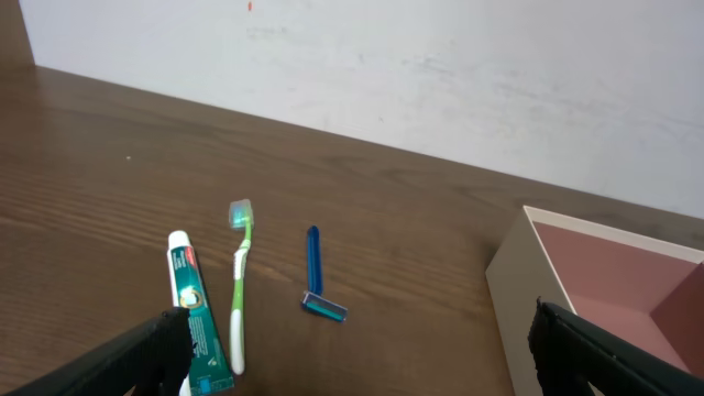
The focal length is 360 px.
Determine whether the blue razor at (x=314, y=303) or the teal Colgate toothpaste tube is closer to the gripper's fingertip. the teal Colgate toothpaste tube
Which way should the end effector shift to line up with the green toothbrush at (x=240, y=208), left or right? left
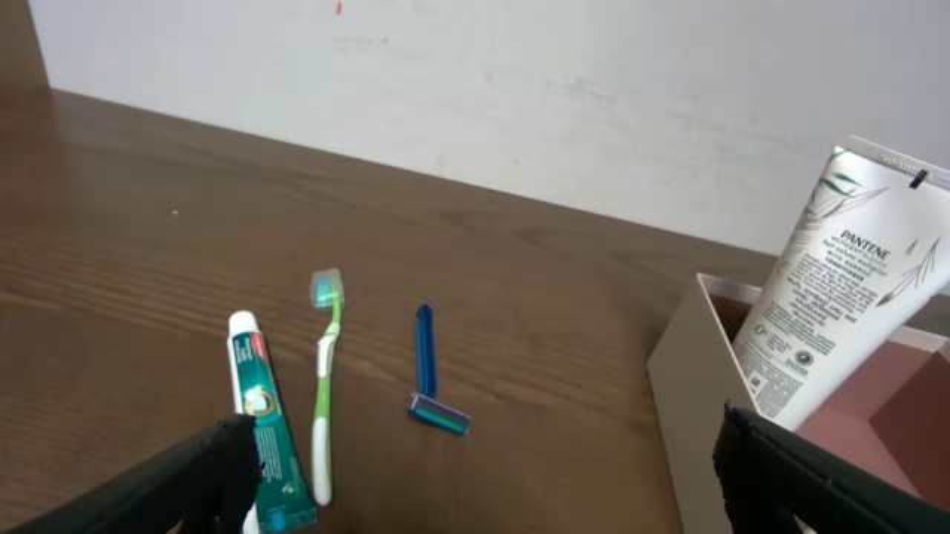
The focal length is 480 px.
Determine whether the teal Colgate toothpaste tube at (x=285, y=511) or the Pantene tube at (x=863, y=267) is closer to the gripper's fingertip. the teal Colgate toothpaste tube
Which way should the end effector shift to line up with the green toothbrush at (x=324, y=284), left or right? left
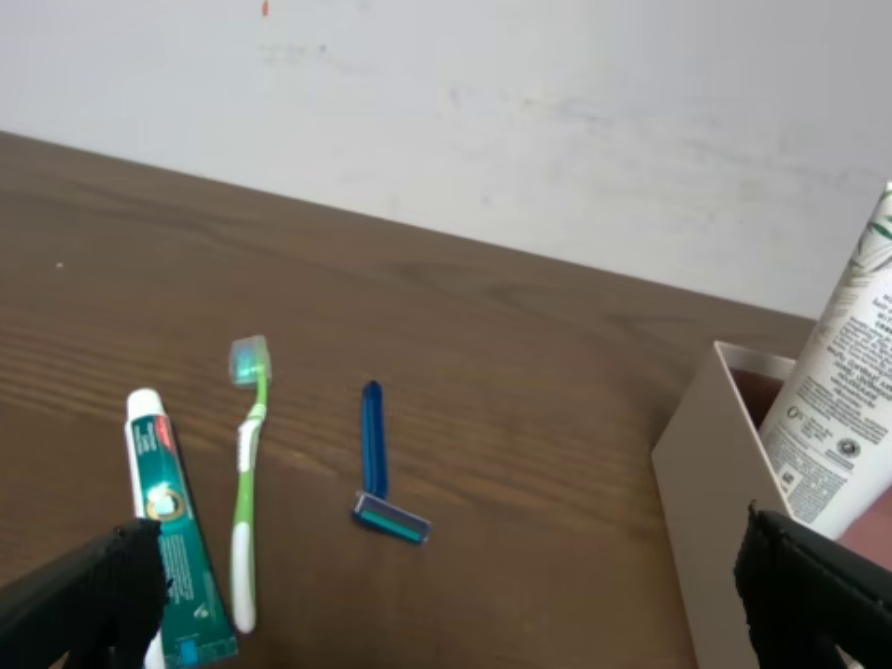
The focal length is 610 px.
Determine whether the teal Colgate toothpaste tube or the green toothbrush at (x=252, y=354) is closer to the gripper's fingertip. the teal Colgate toothpaste tube
